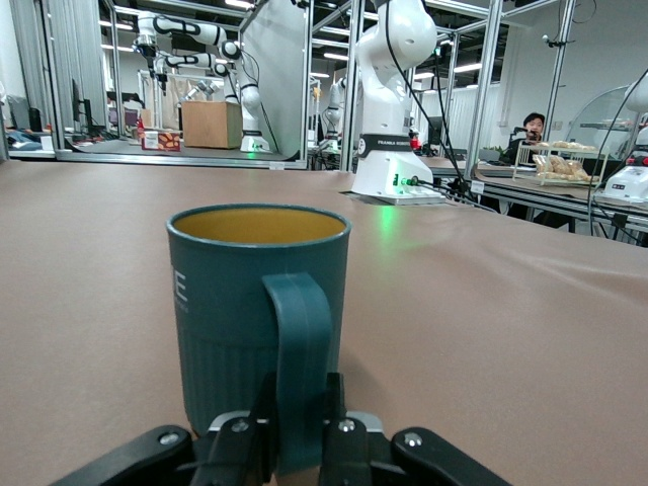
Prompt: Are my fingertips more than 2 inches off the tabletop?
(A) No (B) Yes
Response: A

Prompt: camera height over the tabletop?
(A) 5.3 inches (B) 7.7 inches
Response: A

